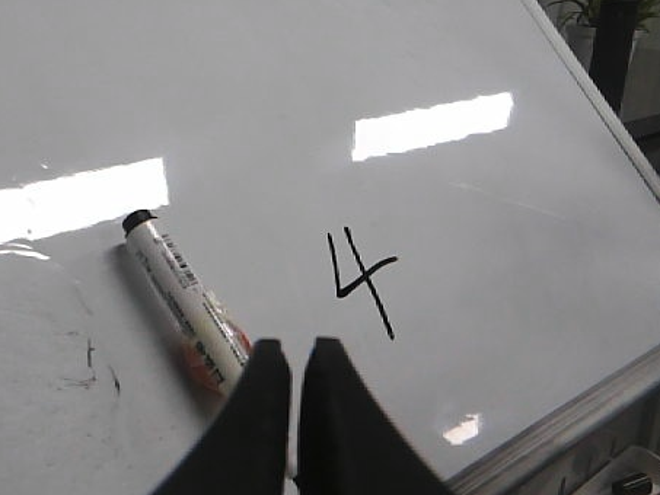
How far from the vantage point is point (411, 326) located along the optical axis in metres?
0.375

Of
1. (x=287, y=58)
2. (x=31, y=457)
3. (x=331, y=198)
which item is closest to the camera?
(x=31, y=457)

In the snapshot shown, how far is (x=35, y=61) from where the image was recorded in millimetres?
316

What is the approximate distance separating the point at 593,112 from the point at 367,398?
0.547m

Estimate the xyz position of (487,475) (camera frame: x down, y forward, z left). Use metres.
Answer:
(0.108, 0.359, -0.074)

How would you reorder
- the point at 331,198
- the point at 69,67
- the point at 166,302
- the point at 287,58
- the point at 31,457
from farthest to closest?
the point at 287,58, the point at 331,198, the point at 69,67, the point at 166,302, the point at 31,457

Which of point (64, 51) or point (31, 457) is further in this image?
point (64, 51)

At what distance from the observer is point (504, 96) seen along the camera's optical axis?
0.528m

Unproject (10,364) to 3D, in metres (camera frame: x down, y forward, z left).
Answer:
(0.042, 0.260, 0.115)

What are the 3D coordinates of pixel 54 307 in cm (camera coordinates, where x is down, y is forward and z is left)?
(2.3, 27.7, 10.6)

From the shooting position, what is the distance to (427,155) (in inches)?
17.59

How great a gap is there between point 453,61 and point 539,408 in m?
0.245

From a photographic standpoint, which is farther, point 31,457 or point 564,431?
point 564,431

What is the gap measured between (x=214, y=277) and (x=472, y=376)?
149 millimetres

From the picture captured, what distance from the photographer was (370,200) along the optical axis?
40.0 cm

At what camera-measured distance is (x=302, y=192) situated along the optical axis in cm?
37.3

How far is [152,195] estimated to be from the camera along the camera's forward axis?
0.321m

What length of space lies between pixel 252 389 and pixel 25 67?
0.884 ft

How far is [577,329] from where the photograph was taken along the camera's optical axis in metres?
0.450

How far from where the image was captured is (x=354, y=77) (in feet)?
1.439

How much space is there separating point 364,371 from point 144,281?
11.3 centimetres

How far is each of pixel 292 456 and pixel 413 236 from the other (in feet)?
0.544
